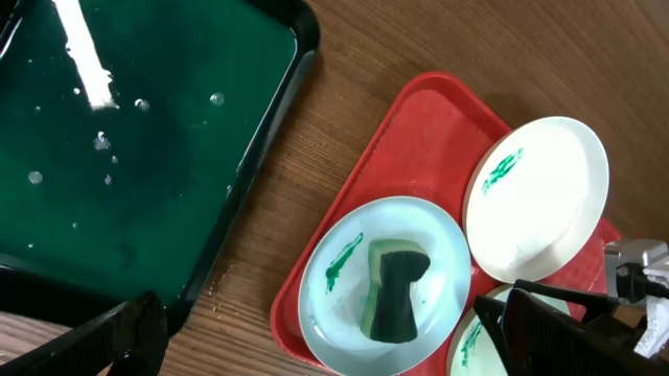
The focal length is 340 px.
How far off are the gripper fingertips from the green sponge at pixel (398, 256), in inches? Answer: Around 8.6in.
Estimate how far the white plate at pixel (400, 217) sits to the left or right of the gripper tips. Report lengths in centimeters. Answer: Right 6.5cm.
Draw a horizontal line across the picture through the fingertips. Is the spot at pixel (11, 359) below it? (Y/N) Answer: Y.
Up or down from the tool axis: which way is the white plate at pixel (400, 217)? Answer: Down.
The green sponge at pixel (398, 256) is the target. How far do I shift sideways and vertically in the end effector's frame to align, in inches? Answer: Right 2.3in and down 4.6in.
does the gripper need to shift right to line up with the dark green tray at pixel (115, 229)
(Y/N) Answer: N.
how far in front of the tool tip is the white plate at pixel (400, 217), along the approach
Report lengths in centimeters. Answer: Around 21.6cm.
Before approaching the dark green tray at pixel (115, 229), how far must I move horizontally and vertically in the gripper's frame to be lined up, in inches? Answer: Left 6.5in and down 2.7in.
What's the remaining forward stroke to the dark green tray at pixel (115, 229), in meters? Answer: Around 0.144m.
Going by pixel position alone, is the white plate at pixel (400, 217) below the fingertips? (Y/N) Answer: N.
